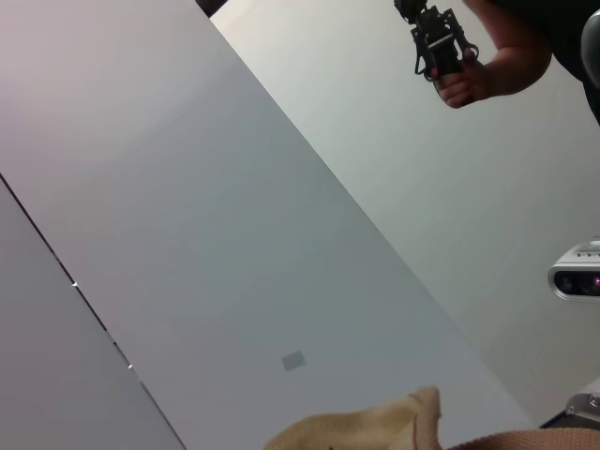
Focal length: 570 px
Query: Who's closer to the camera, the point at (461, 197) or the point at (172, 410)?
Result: the point at (172, 410)
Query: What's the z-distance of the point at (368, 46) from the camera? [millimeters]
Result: That's 2369mm.
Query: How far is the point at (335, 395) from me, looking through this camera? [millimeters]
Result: I'd say 739mm.
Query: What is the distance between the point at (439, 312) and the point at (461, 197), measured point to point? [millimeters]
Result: roughly 1451mm
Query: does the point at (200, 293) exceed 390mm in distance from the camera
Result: Yes.
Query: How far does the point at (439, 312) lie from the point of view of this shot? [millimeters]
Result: I'd estimate 726mm.
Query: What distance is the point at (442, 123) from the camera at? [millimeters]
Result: The point at (442, 123) sits about 2153mm away.
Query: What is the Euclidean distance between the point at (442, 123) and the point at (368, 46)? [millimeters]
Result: It comes to 484mm.
